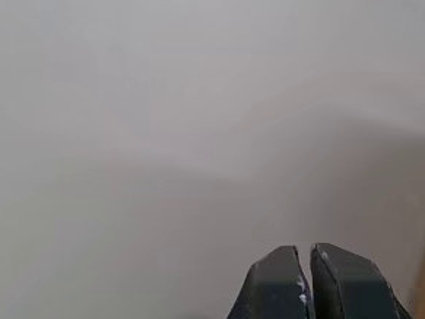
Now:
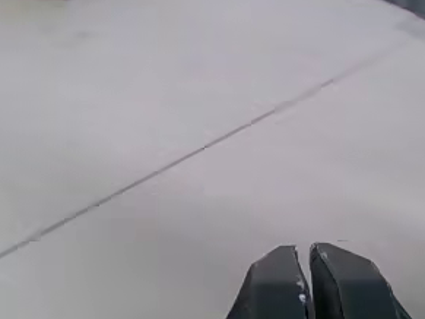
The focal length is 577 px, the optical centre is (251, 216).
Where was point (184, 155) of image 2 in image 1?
out of view
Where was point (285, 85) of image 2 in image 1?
out of view
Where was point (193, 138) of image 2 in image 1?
out of view
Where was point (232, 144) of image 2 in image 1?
out of view
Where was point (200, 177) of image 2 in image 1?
out of view
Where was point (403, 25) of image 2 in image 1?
out of view
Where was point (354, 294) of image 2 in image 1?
on the gripper
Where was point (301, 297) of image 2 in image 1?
on the gripper
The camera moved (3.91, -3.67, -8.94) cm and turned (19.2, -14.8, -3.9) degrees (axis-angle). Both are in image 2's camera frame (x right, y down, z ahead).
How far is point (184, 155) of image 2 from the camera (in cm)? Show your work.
Same point in image 1: out of view, so can't triangulate
Depth ~ 31.6 cm
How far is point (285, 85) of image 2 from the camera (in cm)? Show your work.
Same point in image 1: out of view, so can't triangulate
Depth ~ 39.7 cm
